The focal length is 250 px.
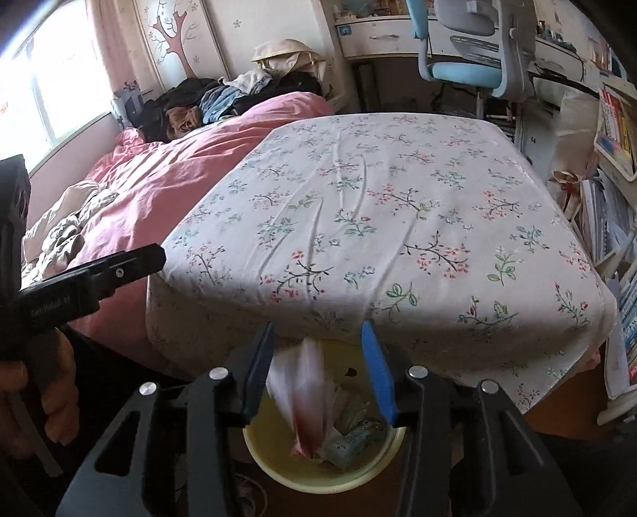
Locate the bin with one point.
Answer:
[319, 483]

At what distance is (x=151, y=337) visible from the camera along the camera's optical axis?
11.58 inches

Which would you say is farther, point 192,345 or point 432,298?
point 192,345

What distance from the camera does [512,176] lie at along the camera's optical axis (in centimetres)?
22.3

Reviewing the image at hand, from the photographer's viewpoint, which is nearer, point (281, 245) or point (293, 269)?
point (293, 269)

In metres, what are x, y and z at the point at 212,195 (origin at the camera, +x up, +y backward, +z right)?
(0.109, -0.340, -0.164)

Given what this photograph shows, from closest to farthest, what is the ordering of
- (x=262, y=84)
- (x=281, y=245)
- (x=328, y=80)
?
(x=281, y=245) < (x=262, y=84) < (x=328, y=80)

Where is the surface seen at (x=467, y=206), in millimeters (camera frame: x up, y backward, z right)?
(59, -204, 145)

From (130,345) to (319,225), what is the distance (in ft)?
1.118

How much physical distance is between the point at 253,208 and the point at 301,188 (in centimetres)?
6.3

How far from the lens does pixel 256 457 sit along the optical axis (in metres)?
0.229

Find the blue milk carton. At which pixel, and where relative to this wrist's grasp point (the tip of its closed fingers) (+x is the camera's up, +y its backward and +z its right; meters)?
[350,442], offset (-0.290, -0.239, 0.058)

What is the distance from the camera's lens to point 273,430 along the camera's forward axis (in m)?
0.312

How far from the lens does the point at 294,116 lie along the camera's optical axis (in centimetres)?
58.0

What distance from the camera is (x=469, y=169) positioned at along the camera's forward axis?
0.252 meters

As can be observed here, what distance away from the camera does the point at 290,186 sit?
0.303m

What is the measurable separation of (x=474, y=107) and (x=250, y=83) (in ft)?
4.069

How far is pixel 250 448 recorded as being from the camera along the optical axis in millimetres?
241

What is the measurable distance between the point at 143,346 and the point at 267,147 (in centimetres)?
43.2
